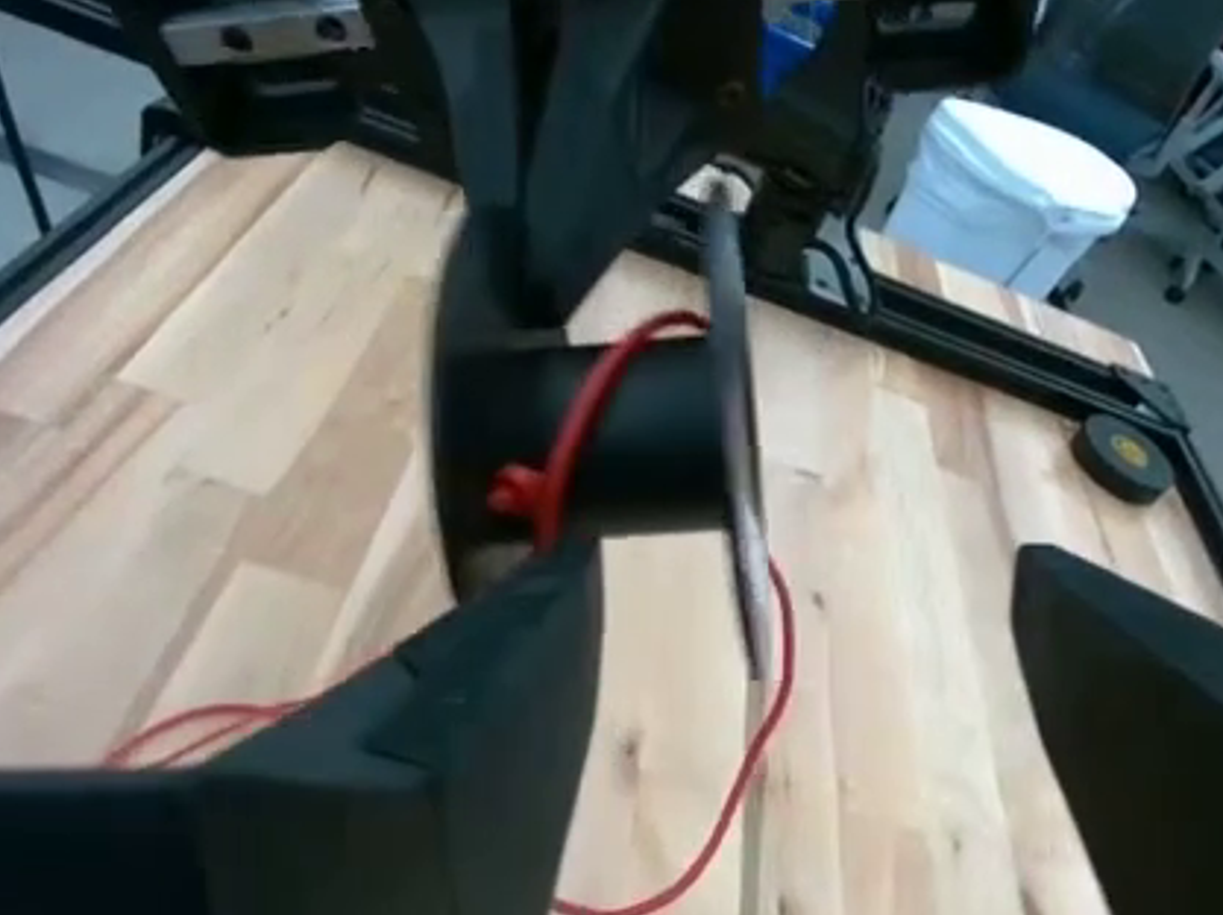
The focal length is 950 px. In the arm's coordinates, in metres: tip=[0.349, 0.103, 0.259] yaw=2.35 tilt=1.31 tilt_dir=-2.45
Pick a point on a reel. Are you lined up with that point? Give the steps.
Reel: at (590, 441)
Spot straight below the gripper: below the picture
Offset right in the picture ≈ -0.029 m
Offset up in the picture ≈ 0.015 m
Picture right, in the arm's axes = (cos(yaw), sin(yaw)) = (cos(2.35), sin(2.35)) = (-0.703, 0.711)
Picture up, in the arm's axes = (-sin(yaw), cos(yaw)) = (-0.711, -0.703)
Move = offset right × picture right + offset up × picture up = -0.029 × (-0.703, 0.711) + 0.015 × (-0.711, -0.703) = (0.010, -0.031) m
New position = tip + move = (0.349, 0.103) + (0.010, -0.031) = (0.359, 0.072) m
Length of the move = √(0.010² + (-0.031)²) = 0.033 m
Lined up (within 0.02 m)? 0.033 ≥ 0.02, so no
